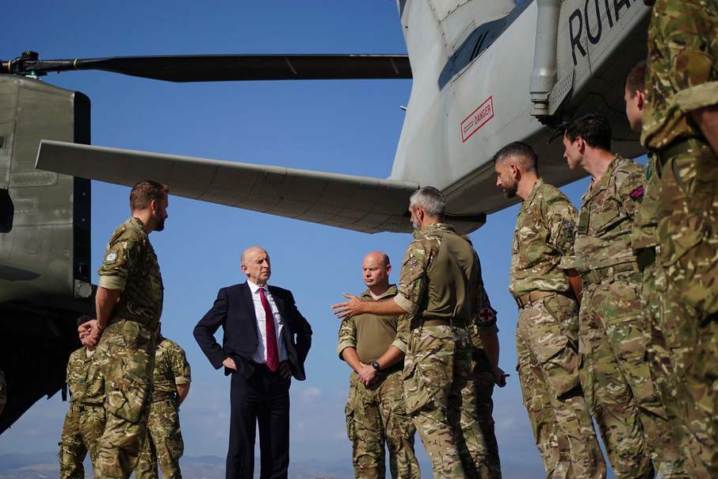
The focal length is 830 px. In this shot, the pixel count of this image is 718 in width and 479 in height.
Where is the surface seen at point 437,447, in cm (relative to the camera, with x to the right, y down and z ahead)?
(37, 99, 407)

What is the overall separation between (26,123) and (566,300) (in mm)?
7575

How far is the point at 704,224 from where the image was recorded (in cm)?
228

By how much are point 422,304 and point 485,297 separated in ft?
4.50

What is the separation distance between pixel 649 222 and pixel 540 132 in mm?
4408

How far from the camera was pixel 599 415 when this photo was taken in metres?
3.57

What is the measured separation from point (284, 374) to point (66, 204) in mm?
4809

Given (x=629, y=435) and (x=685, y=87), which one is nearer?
(x=685, y=87)

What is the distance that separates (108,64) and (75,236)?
2.18 meters

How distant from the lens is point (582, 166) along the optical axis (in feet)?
12.7

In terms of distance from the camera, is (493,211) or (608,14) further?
(493,211)

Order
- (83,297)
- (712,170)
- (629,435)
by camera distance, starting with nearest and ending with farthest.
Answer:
1. (712,170)
2. (629,435)
3. (83,297)

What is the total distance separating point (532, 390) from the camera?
4236mm

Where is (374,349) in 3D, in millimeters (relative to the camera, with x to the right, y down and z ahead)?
(103, 765, 5868)

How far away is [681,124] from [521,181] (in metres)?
2.01

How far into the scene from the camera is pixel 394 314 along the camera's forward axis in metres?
4.37

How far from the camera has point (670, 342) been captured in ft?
7.84

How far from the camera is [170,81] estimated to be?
383 inches

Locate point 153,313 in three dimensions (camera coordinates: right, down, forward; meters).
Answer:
(-1.06, 0.38, 4.24)

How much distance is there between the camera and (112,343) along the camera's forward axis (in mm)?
4068

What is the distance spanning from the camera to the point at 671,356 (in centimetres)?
250

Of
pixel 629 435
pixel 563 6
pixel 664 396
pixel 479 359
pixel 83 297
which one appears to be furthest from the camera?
pixel 83 297

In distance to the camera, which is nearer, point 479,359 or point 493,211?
point 479,359
